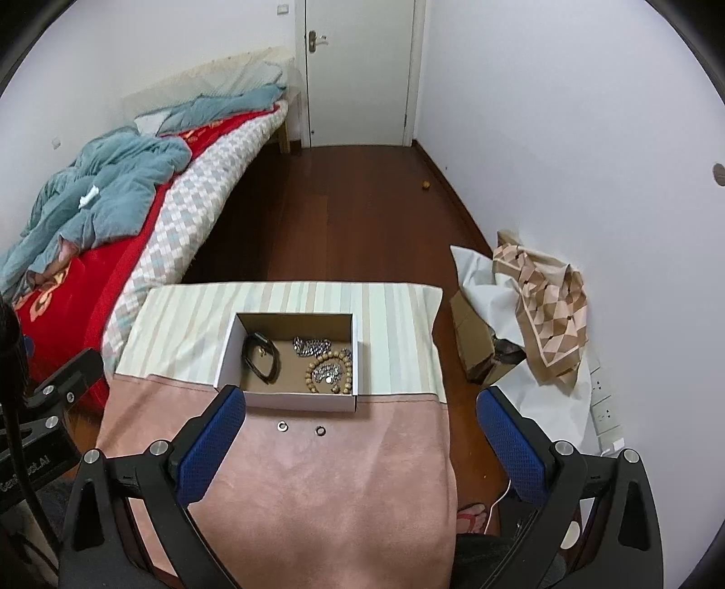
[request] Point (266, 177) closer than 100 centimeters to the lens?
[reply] No
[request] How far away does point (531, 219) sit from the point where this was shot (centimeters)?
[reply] Approx. 83.1 centimeters
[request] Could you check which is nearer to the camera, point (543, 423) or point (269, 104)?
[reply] Point (543, 423)
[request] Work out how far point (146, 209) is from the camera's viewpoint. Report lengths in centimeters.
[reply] Approx. 57.3 centimeters
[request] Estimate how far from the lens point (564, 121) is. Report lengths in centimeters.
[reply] Approx. 52.9 centimeters
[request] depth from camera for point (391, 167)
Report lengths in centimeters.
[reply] Approx. 181.0 centimeters
